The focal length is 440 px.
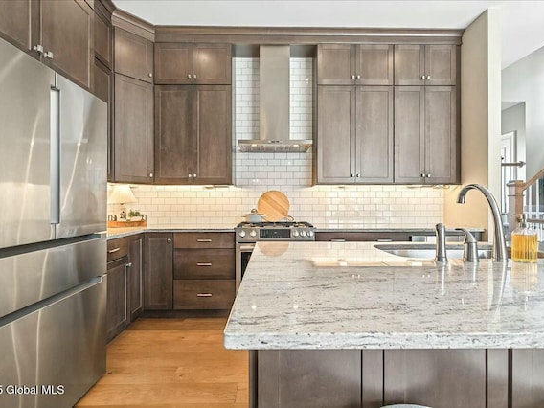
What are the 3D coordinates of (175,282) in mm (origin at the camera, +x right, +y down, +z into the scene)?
(-906, 734, 4127)

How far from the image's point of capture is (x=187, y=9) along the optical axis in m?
3.89

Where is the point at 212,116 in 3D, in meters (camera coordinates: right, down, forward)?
(-0.59, -0.87, 4.34)

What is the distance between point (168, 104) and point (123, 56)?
1.94 feet

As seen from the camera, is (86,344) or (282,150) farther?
(282,150)

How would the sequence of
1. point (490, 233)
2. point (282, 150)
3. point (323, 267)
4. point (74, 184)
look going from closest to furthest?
point (323, 267)
point (74, 184)
point (490, 233)
point (282, 150)

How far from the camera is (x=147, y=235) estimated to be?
4.10 meters

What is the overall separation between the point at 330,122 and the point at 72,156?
2.72 m

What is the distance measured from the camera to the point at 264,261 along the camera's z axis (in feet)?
5.25

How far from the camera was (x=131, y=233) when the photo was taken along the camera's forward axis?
3.73 meters

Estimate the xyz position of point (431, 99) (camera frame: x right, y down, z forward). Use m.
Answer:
(1.59, -1.05, 4.36)

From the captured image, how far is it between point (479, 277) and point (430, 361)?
42cm

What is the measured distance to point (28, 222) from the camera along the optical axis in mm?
1859

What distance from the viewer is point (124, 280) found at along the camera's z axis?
364 centimetres

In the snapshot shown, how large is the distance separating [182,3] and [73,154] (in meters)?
2.11

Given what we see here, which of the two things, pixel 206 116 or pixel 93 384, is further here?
pixel 206 116

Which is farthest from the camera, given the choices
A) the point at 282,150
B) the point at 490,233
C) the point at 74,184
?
the point at 282,150

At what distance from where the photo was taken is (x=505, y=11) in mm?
3837

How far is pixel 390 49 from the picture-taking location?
4.36m

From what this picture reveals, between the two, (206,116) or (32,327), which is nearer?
(32,327)

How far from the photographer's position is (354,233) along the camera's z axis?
160 inches

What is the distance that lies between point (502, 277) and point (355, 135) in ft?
10.6

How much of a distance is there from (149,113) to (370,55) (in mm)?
2251
